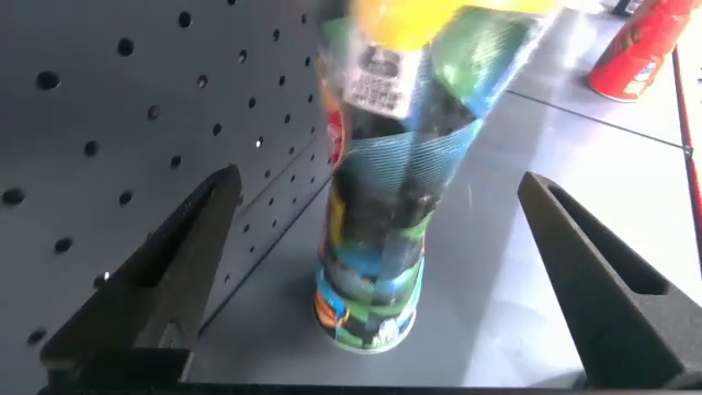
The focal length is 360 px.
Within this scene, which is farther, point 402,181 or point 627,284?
point 402,181

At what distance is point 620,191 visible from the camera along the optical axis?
12.86 inches

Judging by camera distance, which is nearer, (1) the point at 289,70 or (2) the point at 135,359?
(2) the point at 135,359

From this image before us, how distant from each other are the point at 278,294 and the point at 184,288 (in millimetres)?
156

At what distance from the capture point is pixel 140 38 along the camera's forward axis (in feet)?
0.38

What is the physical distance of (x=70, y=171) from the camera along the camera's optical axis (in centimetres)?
11.3

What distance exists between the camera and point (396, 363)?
212 millimetres

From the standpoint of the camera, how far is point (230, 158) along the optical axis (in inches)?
7.13

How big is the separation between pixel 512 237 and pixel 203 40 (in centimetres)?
25.1

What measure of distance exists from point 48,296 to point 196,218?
72 millimetres

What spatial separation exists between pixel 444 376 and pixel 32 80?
0.23 m

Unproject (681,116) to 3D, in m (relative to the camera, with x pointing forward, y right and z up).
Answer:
(0.419, 0.388, 0.100)

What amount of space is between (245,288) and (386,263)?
5.12 inches

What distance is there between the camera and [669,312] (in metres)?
0.07

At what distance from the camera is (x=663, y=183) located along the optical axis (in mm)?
338

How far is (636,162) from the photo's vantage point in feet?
1.17

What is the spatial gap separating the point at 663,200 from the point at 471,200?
180mm

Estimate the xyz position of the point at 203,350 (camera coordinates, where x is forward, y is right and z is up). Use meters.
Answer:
(0.210, -0.087, -0.087)

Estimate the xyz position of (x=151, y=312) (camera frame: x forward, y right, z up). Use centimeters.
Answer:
(7.2, -4.0, -2.2)

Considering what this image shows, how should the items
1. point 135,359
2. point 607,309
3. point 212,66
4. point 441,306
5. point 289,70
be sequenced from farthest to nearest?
point 441,306
point 289,70
point 212,66
point 607,309
point 135,359

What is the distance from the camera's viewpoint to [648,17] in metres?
0.38

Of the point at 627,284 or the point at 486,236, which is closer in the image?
the point at 627,284

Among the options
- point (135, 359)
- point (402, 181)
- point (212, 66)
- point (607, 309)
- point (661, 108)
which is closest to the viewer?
point (135, 359)
